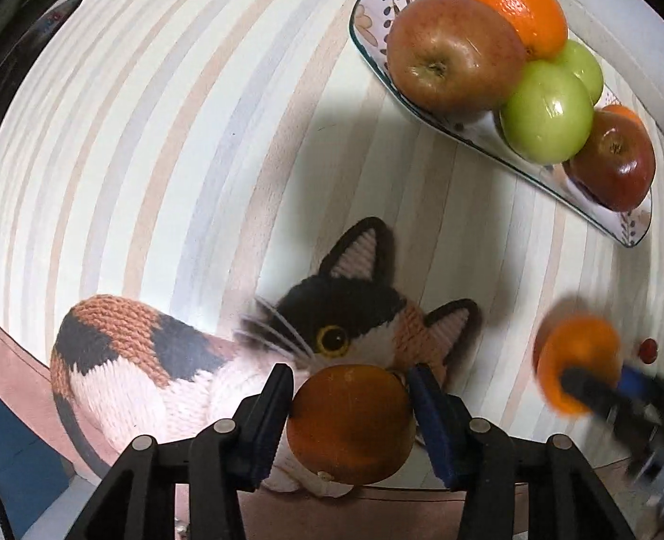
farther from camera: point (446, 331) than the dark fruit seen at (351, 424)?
yes
